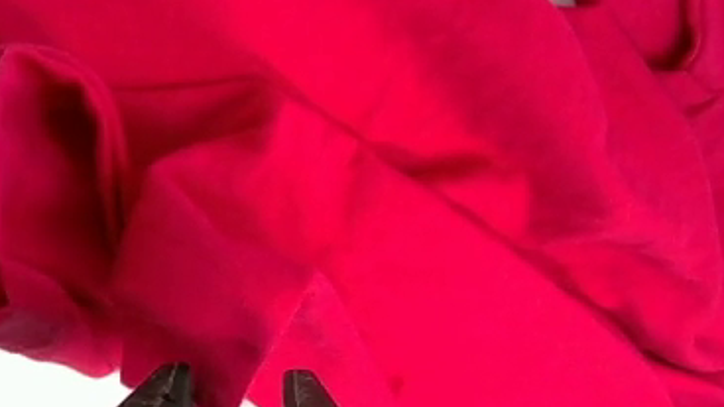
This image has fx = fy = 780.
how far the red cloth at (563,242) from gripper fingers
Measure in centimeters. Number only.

17.4

